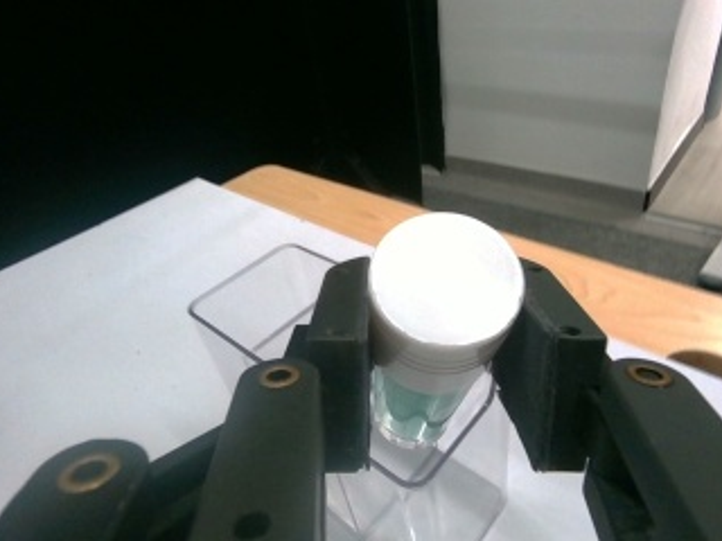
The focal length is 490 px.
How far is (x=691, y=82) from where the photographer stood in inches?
56.34

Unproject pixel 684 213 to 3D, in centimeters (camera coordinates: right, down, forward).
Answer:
(93.9, -16.7, 136.1)

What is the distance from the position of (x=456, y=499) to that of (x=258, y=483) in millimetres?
145

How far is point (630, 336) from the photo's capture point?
0.309 metres

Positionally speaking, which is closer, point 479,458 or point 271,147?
point 479,458

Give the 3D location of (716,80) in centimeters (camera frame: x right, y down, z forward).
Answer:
(127.3, -68.3, 167.0)

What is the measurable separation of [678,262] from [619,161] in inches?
14.34

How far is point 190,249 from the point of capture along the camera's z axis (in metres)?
0.469

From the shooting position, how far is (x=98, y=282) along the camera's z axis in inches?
17.51

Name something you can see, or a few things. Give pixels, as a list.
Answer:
- clear box (251, 305)

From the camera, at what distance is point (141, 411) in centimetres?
31.3

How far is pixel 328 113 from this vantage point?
1338 mm

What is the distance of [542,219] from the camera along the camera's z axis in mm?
1444

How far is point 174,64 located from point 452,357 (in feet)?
3.583

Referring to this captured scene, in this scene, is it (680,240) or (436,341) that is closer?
(436,341)

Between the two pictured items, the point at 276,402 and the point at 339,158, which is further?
the point at 339,158

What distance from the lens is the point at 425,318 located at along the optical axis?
0.277ft

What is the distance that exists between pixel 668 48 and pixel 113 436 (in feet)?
4.672
